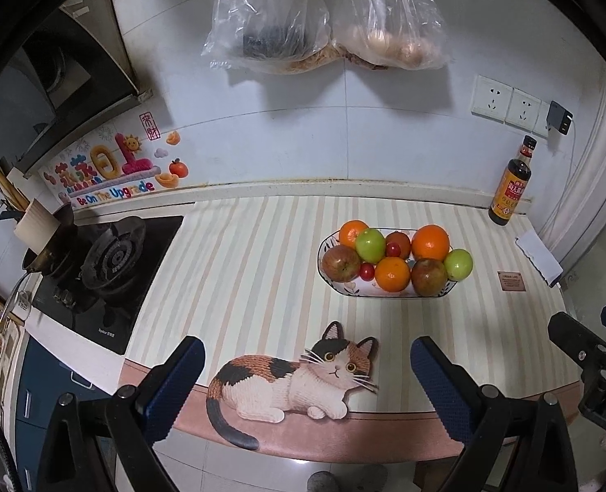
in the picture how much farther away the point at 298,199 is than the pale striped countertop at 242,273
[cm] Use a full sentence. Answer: The depth offset of the point at 298,199 relative to the pale striped countertop at 242,273 is 12.3 cm.
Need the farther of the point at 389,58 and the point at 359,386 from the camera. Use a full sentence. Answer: In terms of distance to the camera, between the point at 389,58 and the point at 359,386 the larger belongs to the point at 359,386.
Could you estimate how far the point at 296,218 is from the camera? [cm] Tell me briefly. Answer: The depth of the point at 296,218 is 57.7 cm.
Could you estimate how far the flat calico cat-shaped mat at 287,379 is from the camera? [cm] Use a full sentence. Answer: In camera coordinates, the flat calico cat-shaped mat at 287,379 has a depth of 35.3 cm.
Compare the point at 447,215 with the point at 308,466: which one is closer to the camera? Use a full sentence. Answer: Between the point at 447,215 and the point at 308,466, the one more in the foreground is the point at 447,215.
